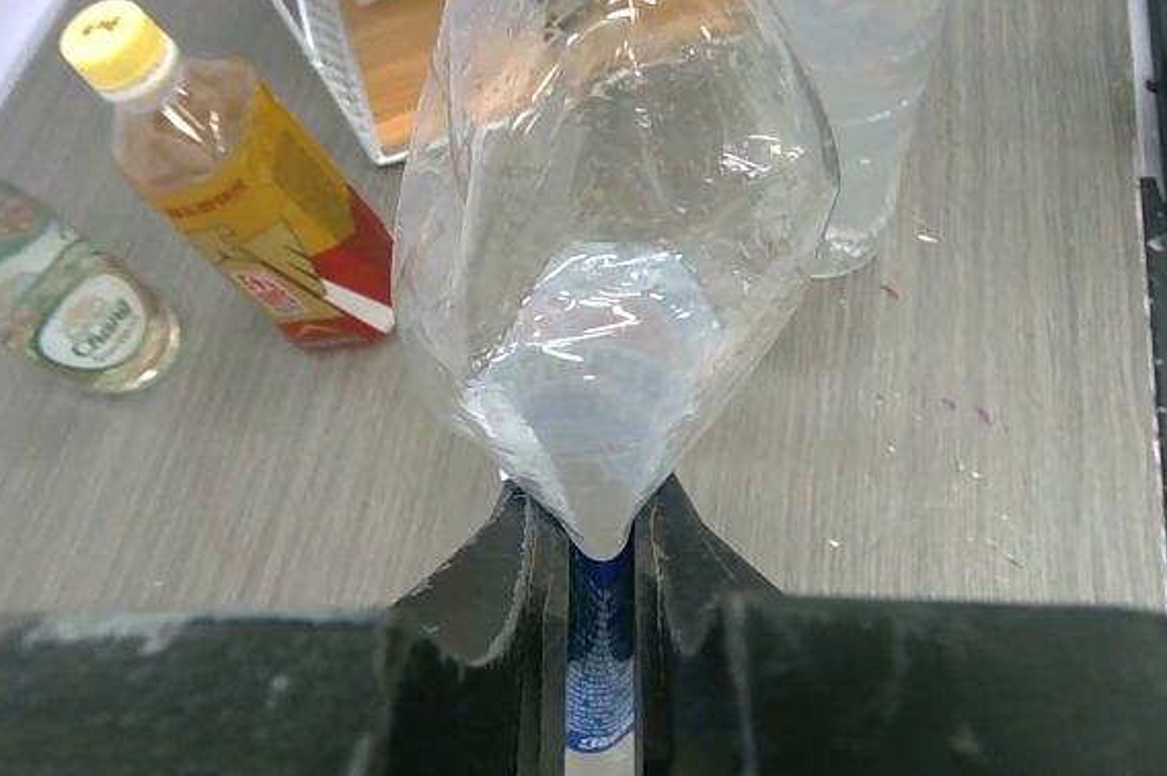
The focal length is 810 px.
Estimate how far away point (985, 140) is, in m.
0.410
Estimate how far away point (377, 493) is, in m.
0.382
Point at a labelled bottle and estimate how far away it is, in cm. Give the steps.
Location: (44, 292)
Endpoints: (20, 353), (83, 236)
Apparent span = √((83 − 20)² + (353 − 236)²) = 133 px
Real span ≈ 6.1 cm
Distance from the camera = focal length × real span ÷ apparent span = 810 × 6.1 ÷ 133 = 37.2 cm
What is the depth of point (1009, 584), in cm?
32.1
